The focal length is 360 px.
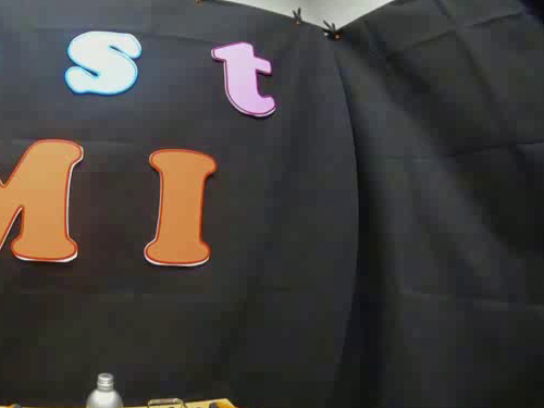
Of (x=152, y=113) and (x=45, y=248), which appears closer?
(x=45, y=248)

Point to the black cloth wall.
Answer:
(445, 239)

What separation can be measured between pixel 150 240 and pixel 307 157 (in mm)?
493

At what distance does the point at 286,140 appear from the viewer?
0.968 metres

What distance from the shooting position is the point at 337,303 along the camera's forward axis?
0.916 meters

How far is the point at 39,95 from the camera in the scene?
0.675m

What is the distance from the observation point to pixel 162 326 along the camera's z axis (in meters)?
0.732

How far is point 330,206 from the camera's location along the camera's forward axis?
0.953 m

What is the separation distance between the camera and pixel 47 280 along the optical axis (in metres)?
0.629

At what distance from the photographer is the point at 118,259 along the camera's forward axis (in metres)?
0.708

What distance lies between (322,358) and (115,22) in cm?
116.8

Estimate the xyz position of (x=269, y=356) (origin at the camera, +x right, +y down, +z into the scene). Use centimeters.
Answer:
(1.8, 42.8, 83.4)

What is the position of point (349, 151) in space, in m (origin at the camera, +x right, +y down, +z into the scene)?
(0.231, -0.171, 1.002)

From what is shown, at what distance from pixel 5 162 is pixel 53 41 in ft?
1.323

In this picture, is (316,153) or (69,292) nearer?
(69,292)

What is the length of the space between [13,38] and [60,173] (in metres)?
0.478

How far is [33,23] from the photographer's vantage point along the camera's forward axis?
0.698 m

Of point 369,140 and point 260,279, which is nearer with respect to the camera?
point 260,279
